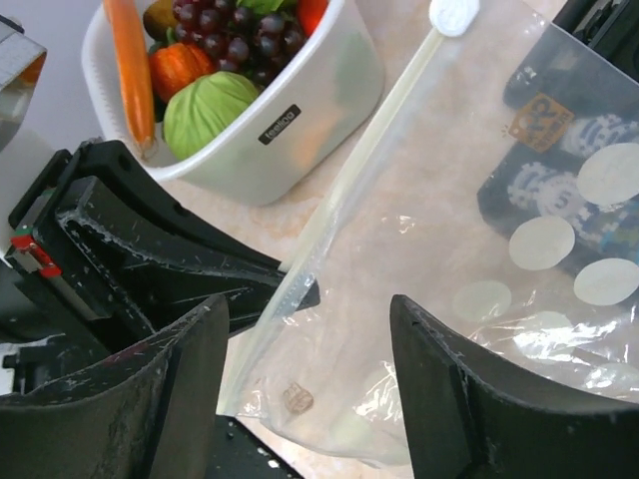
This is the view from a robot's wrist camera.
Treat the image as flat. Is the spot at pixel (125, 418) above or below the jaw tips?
In the image, the spot at pixel (125, 418) is below the jaw tips.
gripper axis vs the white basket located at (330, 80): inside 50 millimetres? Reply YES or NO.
NO.
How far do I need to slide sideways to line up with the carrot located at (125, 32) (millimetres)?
It comes to 183 millimetres left.
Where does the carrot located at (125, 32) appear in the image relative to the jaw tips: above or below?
The carrot located at (125, 32) appears above the jaw tips in the image.
